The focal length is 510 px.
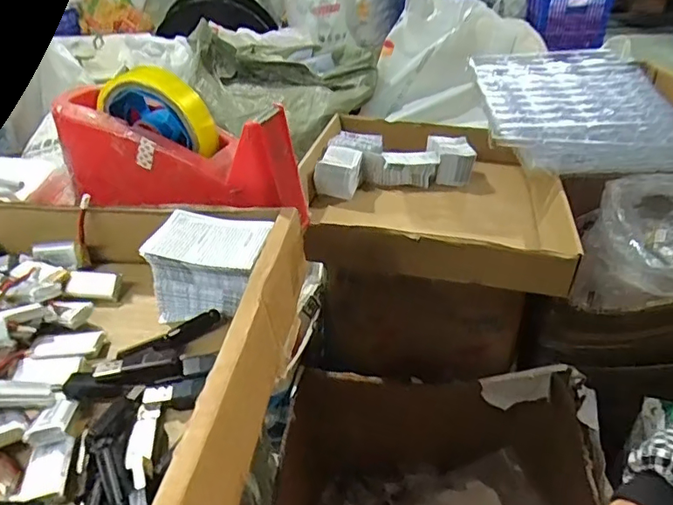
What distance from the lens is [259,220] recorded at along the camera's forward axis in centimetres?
35.8

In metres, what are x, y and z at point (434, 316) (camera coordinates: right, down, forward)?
(0.151, 0.099, 0.785)

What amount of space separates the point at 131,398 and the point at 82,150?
0.220 meters

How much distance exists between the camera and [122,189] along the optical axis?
41.8cm

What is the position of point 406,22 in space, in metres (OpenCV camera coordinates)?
(0.188, -0.617, 1.372)

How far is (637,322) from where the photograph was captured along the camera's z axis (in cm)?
68.7

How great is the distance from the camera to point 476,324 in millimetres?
787

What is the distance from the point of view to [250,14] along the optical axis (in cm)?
210.6

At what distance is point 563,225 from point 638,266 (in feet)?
0.456

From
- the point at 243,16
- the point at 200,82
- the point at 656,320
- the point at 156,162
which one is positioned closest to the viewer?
the point at 156,162

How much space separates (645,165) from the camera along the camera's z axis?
696 mm

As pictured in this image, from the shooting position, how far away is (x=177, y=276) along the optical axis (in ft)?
1.113

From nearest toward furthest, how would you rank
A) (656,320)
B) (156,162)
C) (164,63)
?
(156,162), (656,320), (164,63)

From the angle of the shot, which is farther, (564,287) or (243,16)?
(243,16)

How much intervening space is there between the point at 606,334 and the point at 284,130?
1.958 feet

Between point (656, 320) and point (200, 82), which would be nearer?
point (656, 320)

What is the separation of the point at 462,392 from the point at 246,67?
0.988 meters

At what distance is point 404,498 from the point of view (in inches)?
34.10

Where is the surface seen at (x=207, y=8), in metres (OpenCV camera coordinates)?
(-0.519, -0.983, 2.104)

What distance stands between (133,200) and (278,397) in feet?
1.480

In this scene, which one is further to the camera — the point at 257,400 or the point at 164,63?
the point at 164,63

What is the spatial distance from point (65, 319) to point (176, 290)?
2.78 inches

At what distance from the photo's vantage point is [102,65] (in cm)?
207.8
